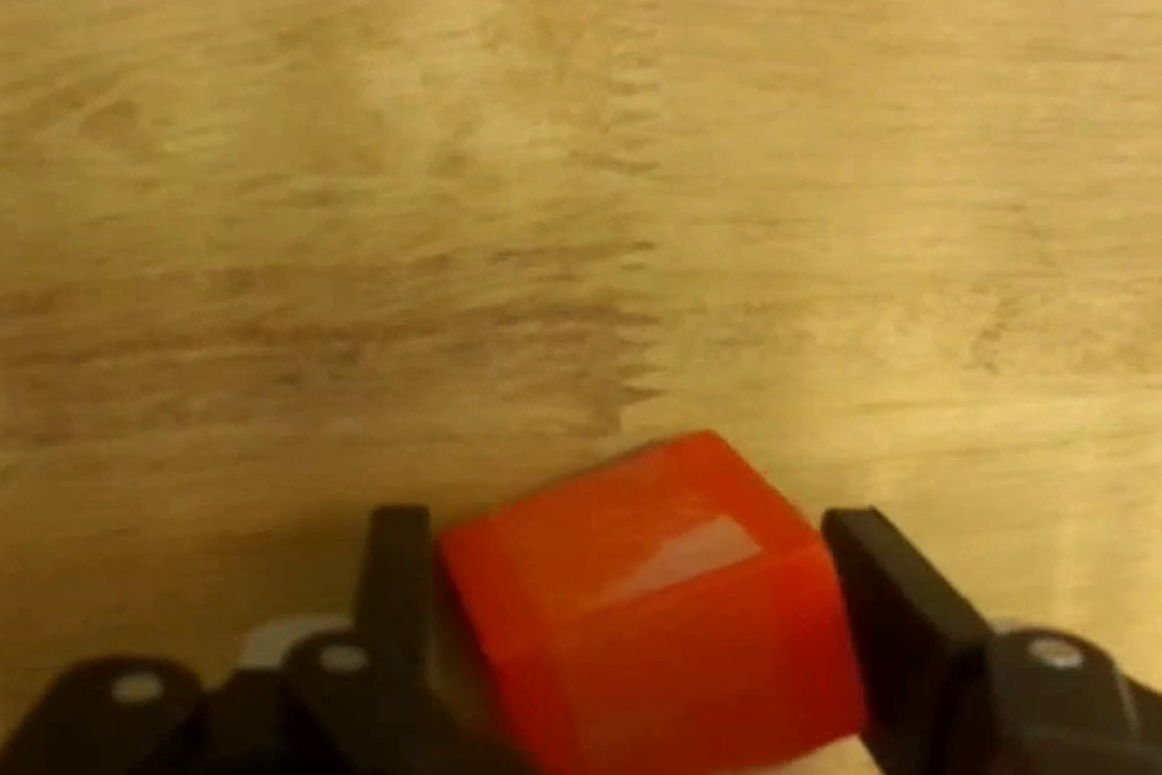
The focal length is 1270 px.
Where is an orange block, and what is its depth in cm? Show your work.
Location: (647, 585)
Opposite edges: (494, 687), (830, 563)
Span in pixels = sqrt((830 - 494)^2 + (687 - 563)^2) = 358 px
Actual span: about 3.9 cm
Distance = focal length * actual span / span in pixels = 1270 * 3.9 / 358 = 13.8 cm
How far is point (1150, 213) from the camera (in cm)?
17.1
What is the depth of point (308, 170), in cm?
15.5
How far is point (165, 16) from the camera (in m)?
0.150
